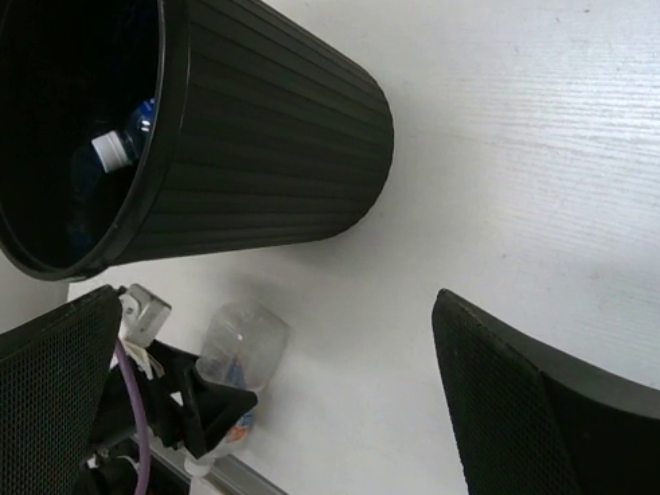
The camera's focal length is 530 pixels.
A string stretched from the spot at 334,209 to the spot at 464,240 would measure 4.3 in.
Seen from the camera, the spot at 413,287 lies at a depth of 18.3 in.
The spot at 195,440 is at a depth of 18.4 in.
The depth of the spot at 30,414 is 3.8 in.
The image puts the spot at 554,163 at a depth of 15.6 in.
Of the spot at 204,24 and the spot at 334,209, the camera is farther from the spot at 334,209.
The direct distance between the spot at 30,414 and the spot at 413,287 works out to 15.3 in.
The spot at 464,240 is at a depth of 17.2 in.
